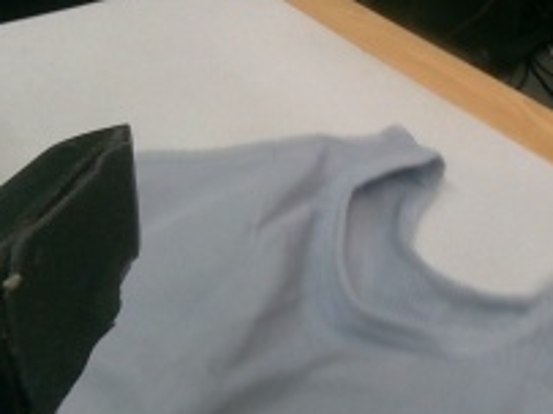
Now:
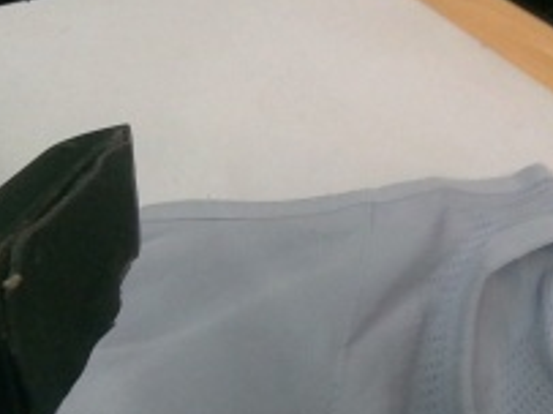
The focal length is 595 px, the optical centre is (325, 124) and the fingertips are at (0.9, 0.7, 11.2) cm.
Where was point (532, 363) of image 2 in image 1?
[389, 247]
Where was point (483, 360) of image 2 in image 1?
[354, 246]
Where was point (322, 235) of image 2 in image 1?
[238, 167]
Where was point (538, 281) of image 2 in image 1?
[396, 203]
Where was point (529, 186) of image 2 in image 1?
[389, 137]
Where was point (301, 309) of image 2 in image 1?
[226, 209]
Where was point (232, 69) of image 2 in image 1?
[167, 74]
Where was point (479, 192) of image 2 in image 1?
[352, 141]
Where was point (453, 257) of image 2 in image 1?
[332, 181]
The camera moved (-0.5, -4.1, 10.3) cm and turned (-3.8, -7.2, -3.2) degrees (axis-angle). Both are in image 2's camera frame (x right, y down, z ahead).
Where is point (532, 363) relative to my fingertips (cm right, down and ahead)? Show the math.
Same point in image 1: (389, 247)
Lens distortion: small
Corrected for the turn = (389, 247) rotated by (3.8, 7.2, 3.2) degrees = (459, 214)
Disparity in y = 214 - 363 = -149 px
Pixels from centre = 214 - 124 = 90 px
Depth = (focal length × move down - pixels from centre × move ahead) / disparity = (595 × (-4.1) - 90 × 10.3) / (-149) = (-2439.5 - 927) / (-149) = -3366.5 / (-149) = 22.6 cm
Right of the camera = (x - centre x) × depth / focal length = (532 - 325) × 22.6 / 595 = 7.9 cm
Down from the camera = (y - centre y) × depth / focal length = (363 - 124) × 22.6 / 595 = 9.1 cm
From the fingertips = (right, down, depth) - fingertips = (7.9, 9.1, 22.6) - (0.9, 0.7, 11.2) = (7.0, 8.4, 11.4) cm
Is that point where the fingertips would close? no
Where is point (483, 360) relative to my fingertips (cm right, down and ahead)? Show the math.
Same point in image 1: (354, 246)
Lens distortion: small
Corrected for the turn = (354, 246) rotated by (3.8, 7.2, 3.2) degrees = (423, 210)
Disparity in y = 210 - 360 = -150 px
Pixels from centre = 210 - 124 = 86 px
Depth = (focal length × move down - pixels from centre × move ahead) / disparity = (595 × (-4.1) - 86 × 10.3) / (-150) = (-2439.5 - 885.8) / (-150) = -3325.3 / (-150) = 22.2 cm
Right of the camera = (x - centre x) × depth / focal length = (483 - 325) × 22.2 / 595 = 5.9 cm
Down from the camera = (y - centre y) × depth / focal length = (360 - 124) × 22.2 / 595 = 8.8 cm
From the fingertips = (right, down, depth) - fingertips = (5.9, 8.8, 22.2) - (0.9, 0.7, 11.2) = (5.0, 8.1, 11.0) cm
Is that point where the fingertips would close? no
